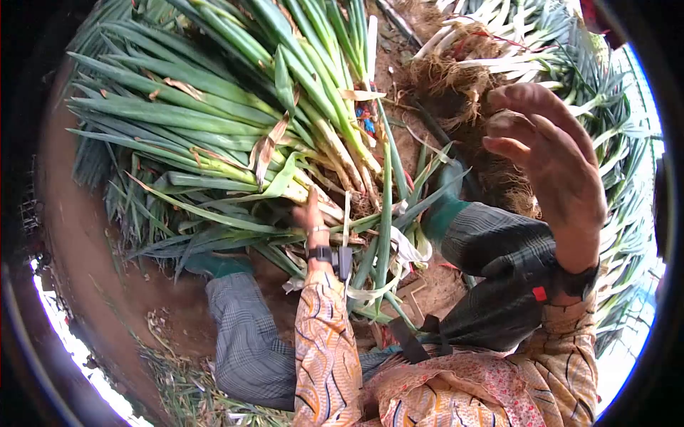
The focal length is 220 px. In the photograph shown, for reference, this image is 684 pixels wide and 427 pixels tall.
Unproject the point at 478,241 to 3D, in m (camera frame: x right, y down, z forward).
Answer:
(0.233, 0.055, 0.307)

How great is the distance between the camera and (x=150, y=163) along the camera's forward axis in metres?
0.369

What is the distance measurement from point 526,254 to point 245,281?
0.637m

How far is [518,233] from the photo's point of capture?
0.796ft

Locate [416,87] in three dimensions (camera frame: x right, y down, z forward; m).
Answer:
(0.226, -0.345, 0.529)

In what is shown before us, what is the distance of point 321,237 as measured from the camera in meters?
0.434

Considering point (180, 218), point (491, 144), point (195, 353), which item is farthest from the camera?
point (195, 353)

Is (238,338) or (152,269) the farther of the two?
(152,269)

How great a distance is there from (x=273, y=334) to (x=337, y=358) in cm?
24.9

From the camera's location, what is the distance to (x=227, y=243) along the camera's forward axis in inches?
24.27

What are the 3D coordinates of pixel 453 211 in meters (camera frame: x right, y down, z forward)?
(0.267, 0.008, 0.455)

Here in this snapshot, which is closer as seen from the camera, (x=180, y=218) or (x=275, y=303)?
(x=180, y=218)

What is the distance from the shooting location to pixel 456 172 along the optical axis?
54.5 centimetres

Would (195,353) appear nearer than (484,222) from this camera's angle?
No

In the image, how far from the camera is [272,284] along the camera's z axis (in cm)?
76.9

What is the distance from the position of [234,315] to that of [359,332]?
524 millimetres

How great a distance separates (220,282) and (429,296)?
0.672 meters

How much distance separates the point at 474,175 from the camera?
0.582 metres

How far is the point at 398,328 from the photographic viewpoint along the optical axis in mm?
366

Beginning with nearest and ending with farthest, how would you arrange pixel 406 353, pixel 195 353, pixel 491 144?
pixel 491 144 → pixel 406 353 → pixel 195 353

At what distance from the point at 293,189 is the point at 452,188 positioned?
0.411 meters

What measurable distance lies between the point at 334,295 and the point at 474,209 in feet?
1.034

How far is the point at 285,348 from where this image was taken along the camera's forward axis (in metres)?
0.383
